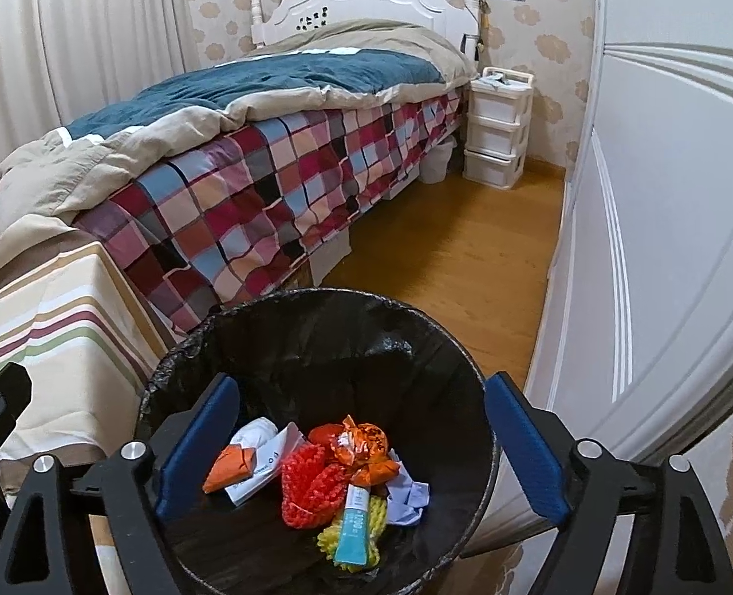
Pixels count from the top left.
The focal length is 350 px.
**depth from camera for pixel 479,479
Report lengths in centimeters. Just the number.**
20.0

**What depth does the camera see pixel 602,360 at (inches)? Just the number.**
11.8

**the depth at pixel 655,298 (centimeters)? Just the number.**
21.1

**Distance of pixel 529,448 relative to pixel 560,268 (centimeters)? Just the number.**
99.5

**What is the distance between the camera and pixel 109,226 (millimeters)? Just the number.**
407

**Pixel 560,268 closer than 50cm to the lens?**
no

